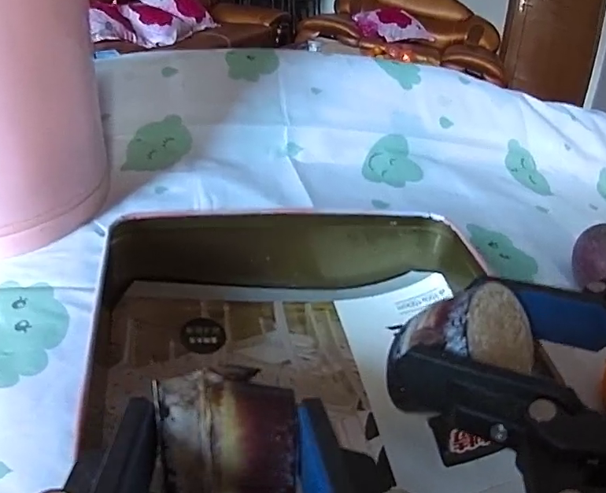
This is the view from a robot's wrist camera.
The camera depth at pixel (236, 220) is 207 mm.
A string stretched from pixel (42, 438) to pixel (59, 159) would measure 151 mm.
A straight line from pixel (584, 83) to pixel (432, 116) would be 4312 mm long.
From pixel (236, 220) to pixel (447, 127) it is 274 mm.
In this image, the depth of pixel (186, 89) is roughly 354 mm.
